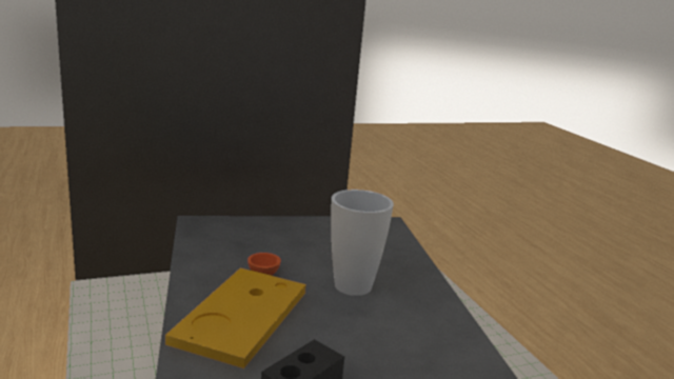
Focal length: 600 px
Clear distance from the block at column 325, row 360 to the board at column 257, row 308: 48 millimetres
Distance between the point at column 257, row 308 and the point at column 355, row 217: 188 millimetres
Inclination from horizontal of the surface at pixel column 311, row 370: 1 degree
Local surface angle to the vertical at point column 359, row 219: 2 degrees
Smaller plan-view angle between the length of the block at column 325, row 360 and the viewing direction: 37 degrees
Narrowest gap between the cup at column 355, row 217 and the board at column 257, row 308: 49 millimetres
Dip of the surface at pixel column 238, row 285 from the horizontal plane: 0 degrees
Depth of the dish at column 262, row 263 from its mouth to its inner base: 16 millimetres
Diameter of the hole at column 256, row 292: 21 millimetres
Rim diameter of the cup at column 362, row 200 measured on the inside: 84 millimetres
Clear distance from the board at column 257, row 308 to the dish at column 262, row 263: 7 millimetres
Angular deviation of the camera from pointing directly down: 70 degrees
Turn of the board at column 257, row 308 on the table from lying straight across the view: 71 degrees
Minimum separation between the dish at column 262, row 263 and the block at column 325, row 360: 215 millimetres
